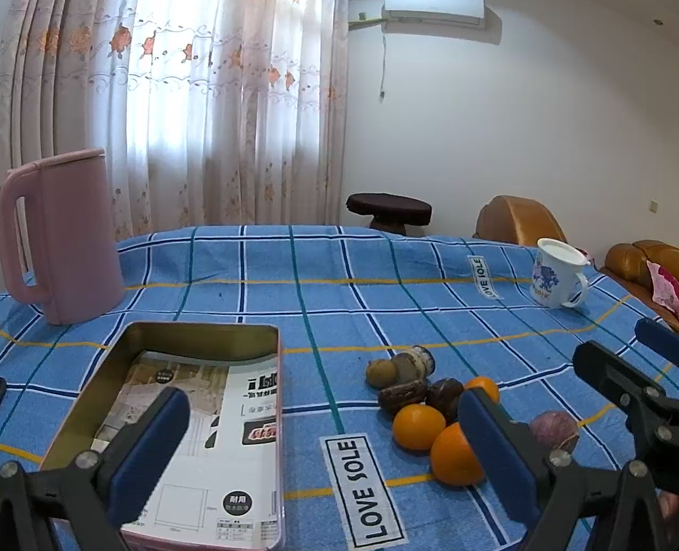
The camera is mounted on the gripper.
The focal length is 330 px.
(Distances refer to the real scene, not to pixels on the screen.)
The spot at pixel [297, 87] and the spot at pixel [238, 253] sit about 1.8 meters from each other.
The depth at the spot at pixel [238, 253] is 0.5 meters.
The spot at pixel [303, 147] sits 2.1 meters from the camera.
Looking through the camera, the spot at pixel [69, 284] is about 0.3 meters away.
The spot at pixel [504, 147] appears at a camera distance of 2.2 meters.
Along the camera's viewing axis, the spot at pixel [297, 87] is 1.8 meters out.
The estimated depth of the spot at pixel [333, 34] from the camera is 1.9 meters.
